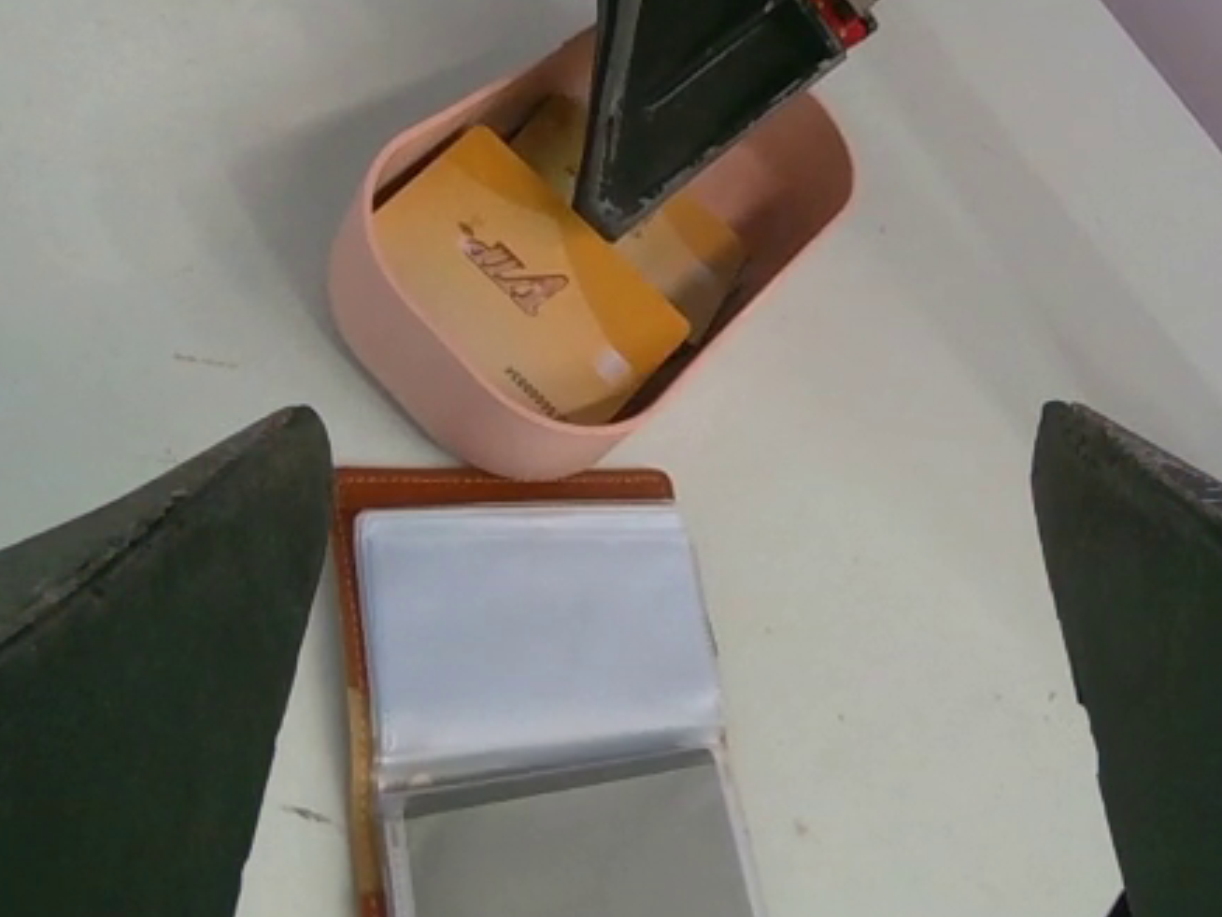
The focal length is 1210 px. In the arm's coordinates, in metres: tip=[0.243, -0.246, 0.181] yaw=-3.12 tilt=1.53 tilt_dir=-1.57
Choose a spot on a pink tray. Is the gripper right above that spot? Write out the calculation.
Pink tray: pixel (772, 186)
Spot straight below the gripper: (289, 771)
Offset right in the picture ≈ 0.121 m
Offset up in the picture ≈ 0.209 m
Picture right, in the arm's axes = (cos(yaw), sin(yaw)) = (cos(-3.12), sin(-3.12)) = (-1.000, -0.022)
Picture up, in the arm's axes = (-sin(yaw), cos(yaw)) = (0.022, -1.000)
Move = offset right × picture right + offset up × picture up = 0.121 × (-1.000, -0.022) + 0.209 × (0.022, -1.000) = (-0.116, -0.212) m
New position = tip + move = (0.243, -0.246) + (-0.116, -0.212) = (0.127, -0.458) m
Length of the move = √((-0.116)² + (-0.212)²) = 0.242 m
Lined up (within 0.02 m)? 0.242 ≥ 0.02, so no
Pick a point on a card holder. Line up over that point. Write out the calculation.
Card holder: pixel (542, 795)
Spot straight below the gripper: (289, 771)
Offset right in the picture ≈ 0.060 m
Offset up in the picture ≈ 0.003 m
Picture right, in the arm's axes = (cos(yaw), sin(yaw)) = (cos(-3.12), sin(-3.12)) = (-1.000, -0.022)
Picture up, in the arm's axes = (-sin(yaw), cos(yaw)) = (0.022, -1.000)
Move = offset right × picture right + offset up × picture up = 0.060 × (-1.000, -0.022) + 0.003 × (0.022, -1.000) = (-0.060, -0.004) m
New position = tip + move = (0.243, -0.246) + (-0.060, -0.004) = (0.183, -0.250) m
Length of the move = √((-0.060)² + (-0.004)²) = 0.060 m
Lined up before the move (within 0.02 m)? 0.060 ≥ 0.02, so no
